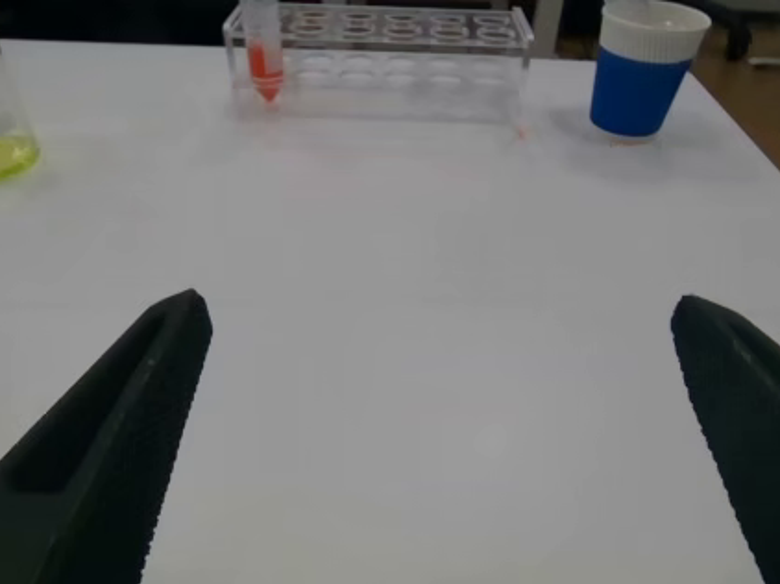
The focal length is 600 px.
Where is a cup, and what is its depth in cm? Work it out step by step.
Pixel: (653, 28)
Opposite edges: (598, 64), (684, 75)
Span in pixels = sqrt((684 - 598)^2 + (75 - 64)^2) = 87 px
Real span ≈ 6.4 cm
Distance from the camera = focal length * real span / span in pixels = 600 * 6.4 / 87 = 44.1 cm
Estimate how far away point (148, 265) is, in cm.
36.2
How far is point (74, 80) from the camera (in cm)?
55.2
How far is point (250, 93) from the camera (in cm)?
53.0
